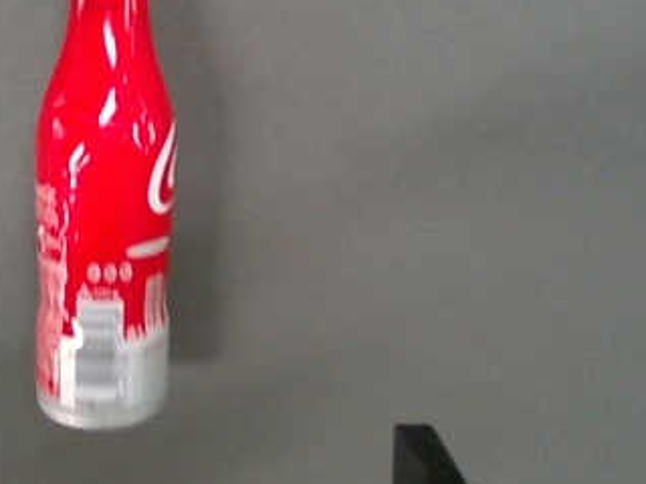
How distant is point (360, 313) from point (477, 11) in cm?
13.3

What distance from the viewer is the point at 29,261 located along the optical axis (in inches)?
12.42

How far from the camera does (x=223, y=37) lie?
0.980 ft

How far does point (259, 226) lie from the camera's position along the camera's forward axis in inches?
12.78

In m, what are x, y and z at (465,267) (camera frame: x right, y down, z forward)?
(0.059, 0.010, 0.342)

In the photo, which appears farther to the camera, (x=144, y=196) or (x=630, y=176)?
(x=630, y=176)

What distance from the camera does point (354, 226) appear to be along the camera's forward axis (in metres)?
0.330

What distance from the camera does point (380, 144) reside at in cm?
32.1

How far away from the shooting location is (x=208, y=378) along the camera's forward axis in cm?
34.3

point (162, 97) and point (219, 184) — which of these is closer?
point (162, 97)

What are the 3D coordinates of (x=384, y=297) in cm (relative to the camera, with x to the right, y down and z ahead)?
(2.5, 2.3, 34.2)

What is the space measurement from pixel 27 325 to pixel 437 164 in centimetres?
18.6

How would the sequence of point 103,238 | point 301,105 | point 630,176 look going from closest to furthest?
point 103,238
point 301,105
point 630,176

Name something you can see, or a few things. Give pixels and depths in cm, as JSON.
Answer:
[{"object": "coke bottle", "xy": [103, 249], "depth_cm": 26.8}]

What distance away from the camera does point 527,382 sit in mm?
363

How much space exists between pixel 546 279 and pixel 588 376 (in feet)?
0.167

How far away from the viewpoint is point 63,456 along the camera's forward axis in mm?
345

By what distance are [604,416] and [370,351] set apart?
110 mm
